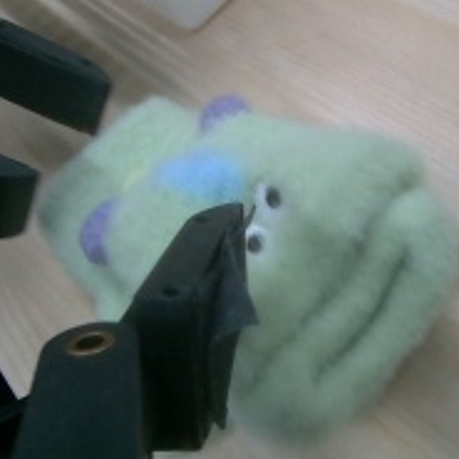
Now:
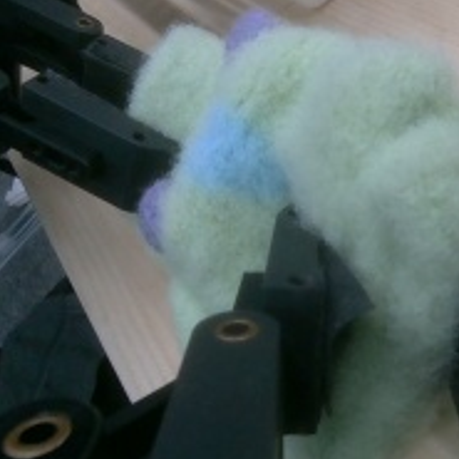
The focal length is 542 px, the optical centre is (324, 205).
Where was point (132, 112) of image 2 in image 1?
moved
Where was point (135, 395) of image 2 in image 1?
[21, 392]
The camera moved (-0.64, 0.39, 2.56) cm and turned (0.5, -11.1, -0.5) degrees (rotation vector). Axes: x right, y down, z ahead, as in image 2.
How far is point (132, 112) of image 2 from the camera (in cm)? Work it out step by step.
In image 1: it moved, so can't triangulate
Estimated depth ≈ 13.5 cm
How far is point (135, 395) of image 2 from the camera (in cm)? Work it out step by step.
In image 1: (21, 392)
Lens distortion: small
Corrected for the turn = (21, 392) rotated by (-0.5, 11.1, 0.5) degrees = (145, 380)
Shift in y = 380 − 395 = -15 px
Pixels from centre = 380 − 205 = 175 px
Depth = (focal length × move down − pixels from centre × move ahead) ÷ shift = (542 × 0.39 − 175 × 2.56) ÷ (-15) = (211.38 − 448) ÷ (-15) = -236.62 ÷ (-15) = 15.8 cm
